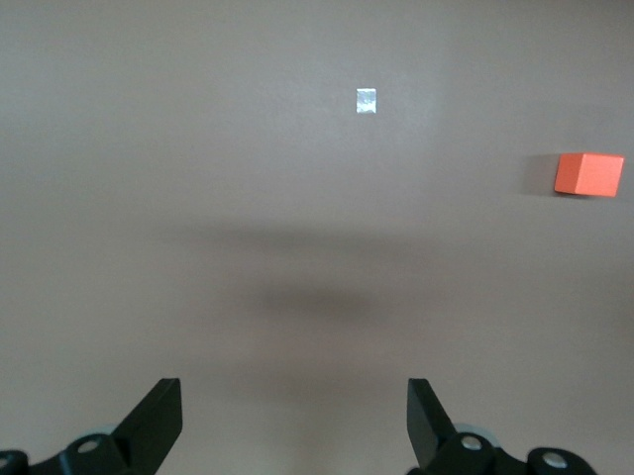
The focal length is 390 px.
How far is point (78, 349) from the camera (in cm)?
57.4
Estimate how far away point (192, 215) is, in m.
0.524
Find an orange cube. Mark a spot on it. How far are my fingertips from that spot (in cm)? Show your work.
Where the fingertips would meet: at (295, 386), depth ≈ 16.4 cm
Orange cube: at (590, 173), depth ≈ 45.4 cm
Ahead = object depth - fingertip depth = 45.4 - 16.4 = 29.0 cm
Right of the fingertips ≈ 33.4 cm
Down from the fingertips ≈ -14.4 cm
Straight-line distance = √(ahead² + right² + down²) = √(29.0² + 33.4² + (-14.4)²) = 46.5 cm
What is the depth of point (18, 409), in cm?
59.9
